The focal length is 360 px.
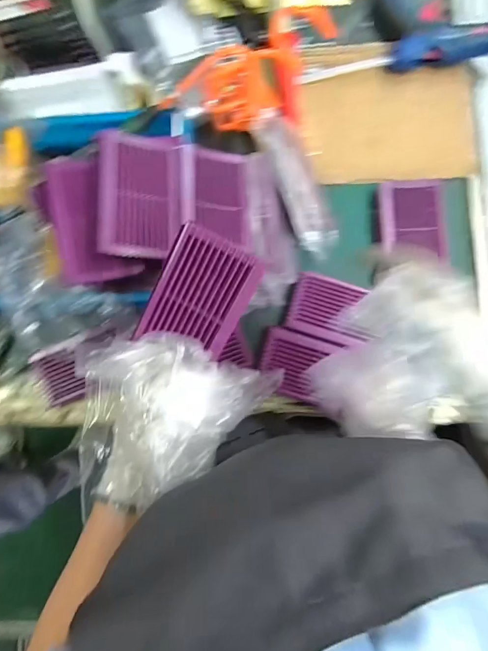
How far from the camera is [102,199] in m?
0.395

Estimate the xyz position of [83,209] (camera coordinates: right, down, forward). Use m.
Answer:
(-0.184, -0.134, 0.393)

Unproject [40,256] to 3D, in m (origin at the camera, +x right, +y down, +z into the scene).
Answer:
(-0.263, -0.089, 0.440)

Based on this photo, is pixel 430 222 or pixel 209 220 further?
pixel 430 222

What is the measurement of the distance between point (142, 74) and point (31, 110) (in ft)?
0.620

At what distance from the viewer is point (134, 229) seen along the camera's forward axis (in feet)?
1.325

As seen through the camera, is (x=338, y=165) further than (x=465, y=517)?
Yes

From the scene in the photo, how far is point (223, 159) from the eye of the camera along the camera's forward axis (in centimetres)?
45.7

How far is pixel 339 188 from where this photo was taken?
56.1 centimetres

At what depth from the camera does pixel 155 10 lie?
57.9 centimetres

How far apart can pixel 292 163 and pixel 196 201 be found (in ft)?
0.464

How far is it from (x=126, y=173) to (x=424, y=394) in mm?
379

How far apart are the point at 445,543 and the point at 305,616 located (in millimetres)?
81

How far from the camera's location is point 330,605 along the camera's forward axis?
17.6 centimetres

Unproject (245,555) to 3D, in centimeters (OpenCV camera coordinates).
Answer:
(0.0, 12.7, 20.3)

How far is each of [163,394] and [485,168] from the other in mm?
608

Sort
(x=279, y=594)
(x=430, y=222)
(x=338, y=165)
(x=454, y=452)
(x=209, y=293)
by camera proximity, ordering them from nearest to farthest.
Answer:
(x=279, y=594), (x=454, y=452), (x=209, y=293), (x=430, y=222), (x=338, y=165)

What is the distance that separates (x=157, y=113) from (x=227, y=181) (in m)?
0.151

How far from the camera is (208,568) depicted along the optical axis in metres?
0.207

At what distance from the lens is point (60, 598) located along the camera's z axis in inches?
12.41

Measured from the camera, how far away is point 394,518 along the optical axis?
0.203 metres

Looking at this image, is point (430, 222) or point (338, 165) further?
point (338, 165)

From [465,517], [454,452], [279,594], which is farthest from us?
[454,452]
